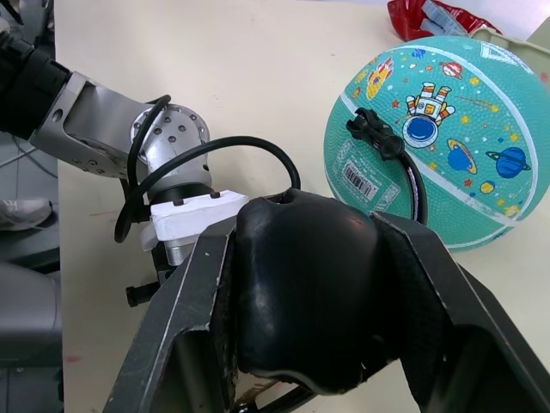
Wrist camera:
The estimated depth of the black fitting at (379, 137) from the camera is 18.5cm.
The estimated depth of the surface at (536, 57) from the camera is 38.7cm.
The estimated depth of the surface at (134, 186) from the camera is 24.1cm.
